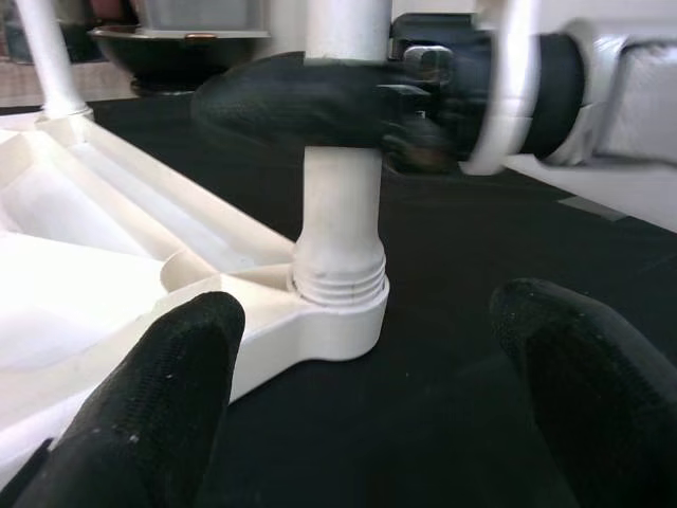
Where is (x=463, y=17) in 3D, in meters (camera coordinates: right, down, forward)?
(0.042, -0.082, 0.150)

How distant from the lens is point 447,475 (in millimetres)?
179

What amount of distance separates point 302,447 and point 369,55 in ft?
0.519

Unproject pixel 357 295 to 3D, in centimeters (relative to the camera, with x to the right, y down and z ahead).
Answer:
(0.7, 2.0, 21.2)

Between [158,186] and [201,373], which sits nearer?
[201,373]

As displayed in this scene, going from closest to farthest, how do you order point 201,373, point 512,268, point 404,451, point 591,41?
point 201,373 < point 591,41 < point 404,451 < point 512,268

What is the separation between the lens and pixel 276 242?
0.887ft

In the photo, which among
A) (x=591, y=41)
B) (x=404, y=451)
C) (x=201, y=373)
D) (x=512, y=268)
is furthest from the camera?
(x=512, y=268)

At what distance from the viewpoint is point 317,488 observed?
17.0 centimetres

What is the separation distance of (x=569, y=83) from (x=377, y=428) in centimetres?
15.8

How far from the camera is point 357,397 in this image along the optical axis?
21.2 centimetres

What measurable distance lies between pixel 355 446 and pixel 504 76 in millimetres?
157

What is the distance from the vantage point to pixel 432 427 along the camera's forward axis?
19.9 cm

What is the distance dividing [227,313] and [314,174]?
0.102 metres

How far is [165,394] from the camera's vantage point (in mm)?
64

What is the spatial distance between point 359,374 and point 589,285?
200 millimetres

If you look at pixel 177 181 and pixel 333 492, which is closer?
pixel 333 492

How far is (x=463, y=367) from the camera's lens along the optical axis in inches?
9.14

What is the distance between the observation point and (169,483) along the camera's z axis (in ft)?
0.200

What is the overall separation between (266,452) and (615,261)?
31.3 centimetres

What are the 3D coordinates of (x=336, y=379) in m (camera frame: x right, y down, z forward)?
(-0.003, 0.064, 0.220)

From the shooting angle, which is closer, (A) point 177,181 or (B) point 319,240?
(B) point 319,240

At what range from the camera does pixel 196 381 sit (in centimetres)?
7.1
